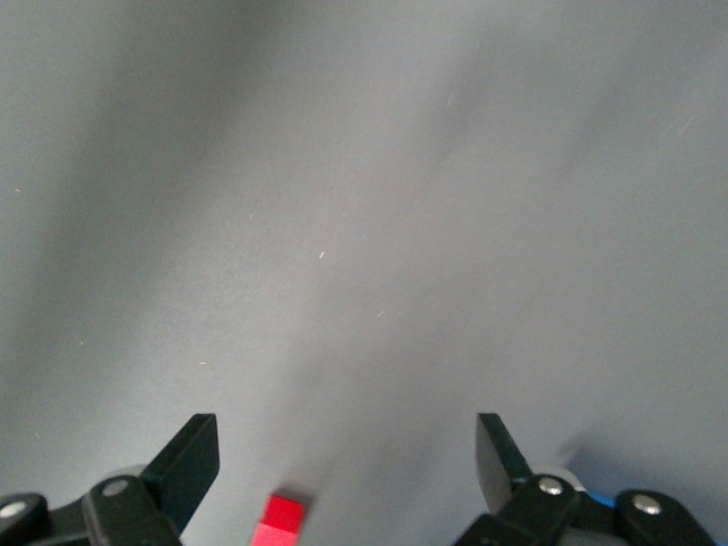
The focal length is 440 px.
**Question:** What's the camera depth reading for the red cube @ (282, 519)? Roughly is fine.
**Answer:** About 17 in

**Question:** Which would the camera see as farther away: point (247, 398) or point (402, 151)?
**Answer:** Point (247, 398)

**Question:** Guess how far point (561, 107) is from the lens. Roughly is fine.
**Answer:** About 13 in

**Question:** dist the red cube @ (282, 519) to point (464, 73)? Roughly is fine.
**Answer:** About 17 in

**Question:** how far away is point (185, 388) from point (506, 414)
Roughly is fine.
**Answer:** About 11 in

